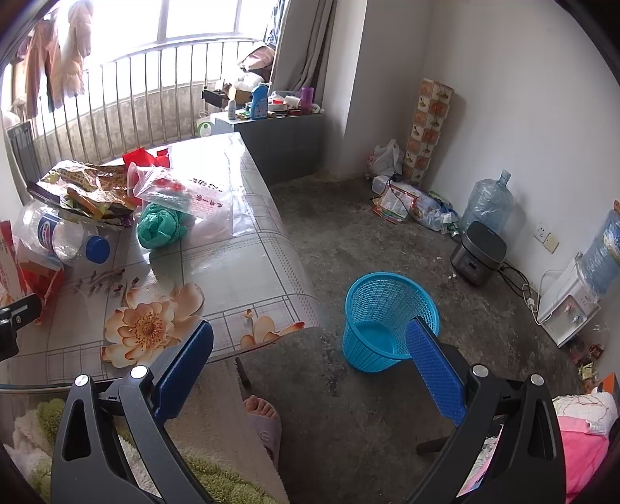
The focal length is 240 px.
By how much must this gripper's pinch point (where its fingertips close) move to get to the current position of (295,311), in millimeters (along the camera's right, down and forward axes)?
(-13, 15, 90)

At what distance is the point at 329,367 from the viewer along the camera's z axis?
64.1 cm

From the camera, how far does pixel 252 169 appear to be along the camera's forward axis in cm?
43.7

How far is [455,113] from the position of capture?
1.108 m

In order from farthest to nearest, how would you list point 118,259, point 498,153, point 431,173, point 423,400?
point 431,173
point 498,153
point 423,400
point 118,259

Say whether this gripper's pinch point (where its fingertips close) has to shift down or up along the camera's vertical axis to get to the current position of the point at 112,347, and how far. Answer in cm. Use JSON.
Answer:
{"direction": "down", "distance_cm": 5.0}

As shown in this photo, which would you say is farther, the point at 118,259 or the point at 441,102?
the point at 441,102

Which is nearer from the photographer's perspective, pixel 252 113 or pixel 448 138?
pixel 252 113

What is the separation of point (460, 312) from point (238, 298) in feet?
3.076

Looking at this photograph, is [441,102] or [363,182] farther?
[363,182]

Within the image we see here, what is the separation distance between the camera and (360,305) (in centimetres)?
66.9

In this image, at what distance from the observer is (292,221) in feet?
3.633

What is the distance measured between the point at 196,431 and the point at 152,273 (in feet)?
0.569

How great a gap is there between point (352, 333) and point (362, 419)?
10.63 inches

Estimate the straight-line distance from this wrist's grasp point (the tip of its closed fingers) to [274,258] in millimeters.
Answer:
145

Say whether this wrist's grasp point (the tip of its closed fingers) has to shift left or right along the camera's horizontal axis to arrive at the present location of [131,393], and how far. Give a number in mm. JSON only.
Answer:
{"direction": "left", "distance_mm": 56}

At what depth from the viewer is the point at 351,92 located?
109.1cm

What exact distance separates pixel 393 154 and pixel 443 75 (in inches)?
27.97

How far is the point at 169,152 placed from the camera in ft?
1.547

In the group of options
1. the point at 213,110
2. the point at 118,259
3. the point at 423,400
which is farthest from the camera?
the point at 213,110

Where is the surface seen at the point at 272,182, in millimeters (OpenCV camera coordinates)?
(-205, -427, 1322)

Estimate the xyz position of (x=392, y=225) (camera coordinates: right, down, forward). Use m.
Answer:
(0.440, -0.157, 1.187)

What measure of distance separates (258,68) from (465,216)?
1673mm

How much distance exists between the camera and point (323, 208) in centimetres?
122.0

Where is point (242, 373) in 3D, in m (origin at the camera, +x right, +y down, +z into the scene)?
(-0.179, 0.319, 0.577)

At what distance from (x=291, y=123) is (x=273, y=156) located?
0.688 ft

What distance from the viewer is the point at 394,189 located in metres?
1.278
